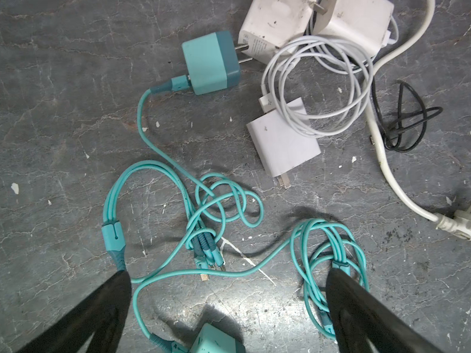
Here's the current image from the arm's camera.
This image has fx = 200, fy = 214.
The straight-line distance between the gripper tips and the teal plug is 162 millimeters.
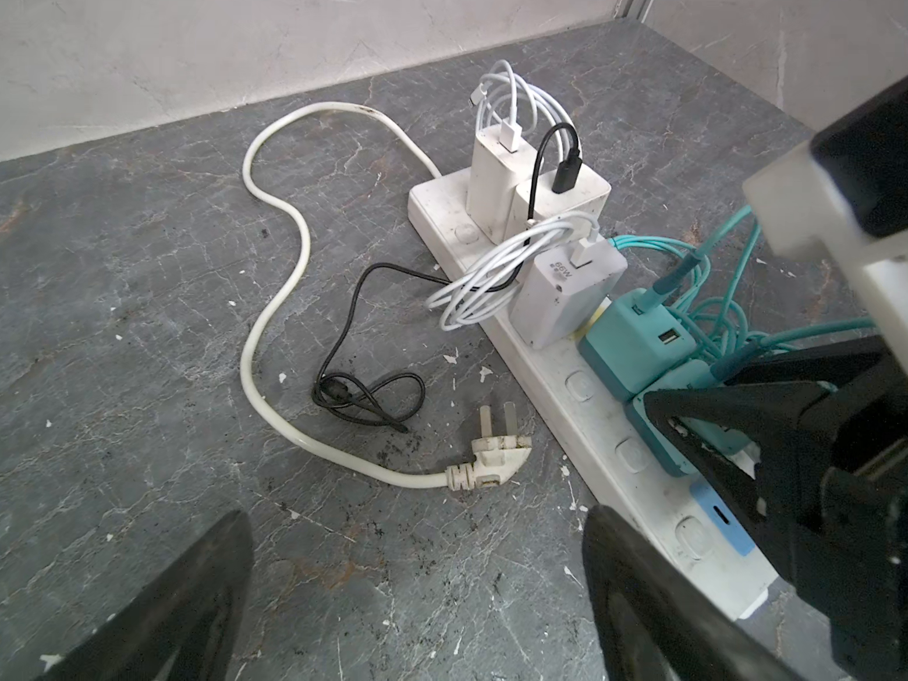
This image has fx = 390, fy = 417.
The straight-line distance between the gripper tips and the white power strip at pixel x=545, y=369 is 161 millimeters.
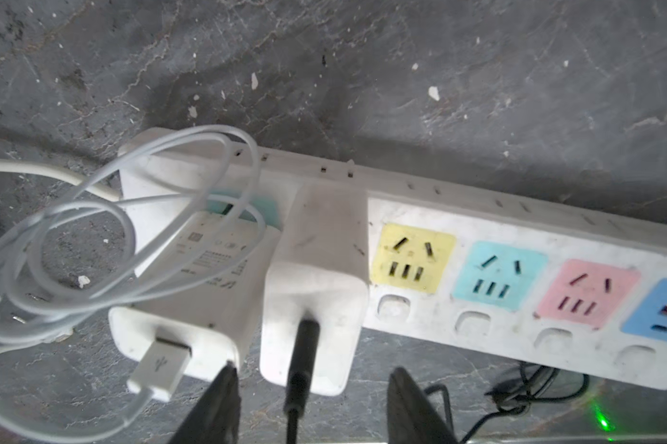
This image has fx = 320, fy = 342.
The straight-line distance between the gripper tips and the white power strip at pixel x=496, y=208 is 108 millimeters.
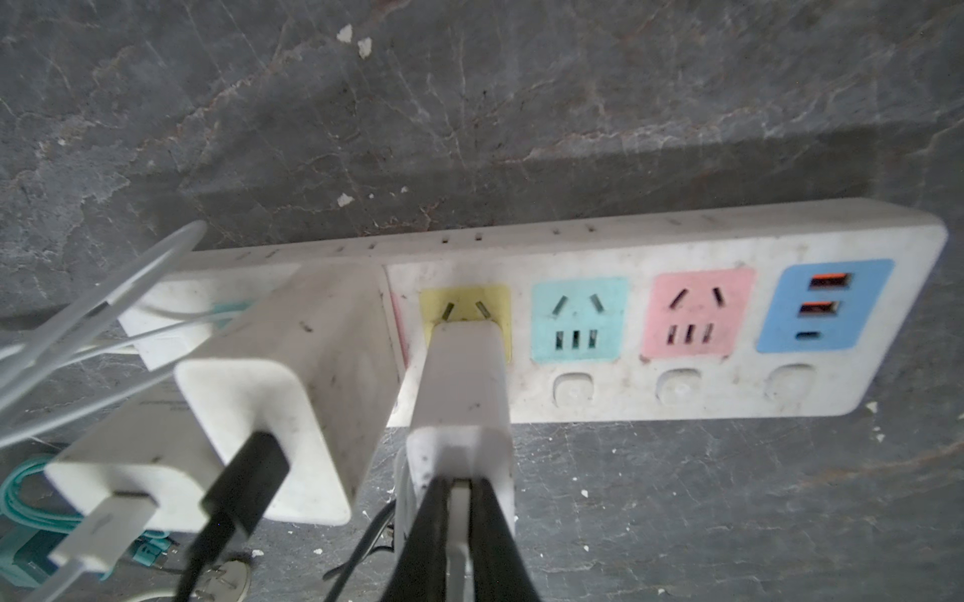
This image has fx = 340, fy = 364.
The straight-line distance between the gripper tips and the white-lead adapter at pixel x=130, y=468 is 84 millimeters.
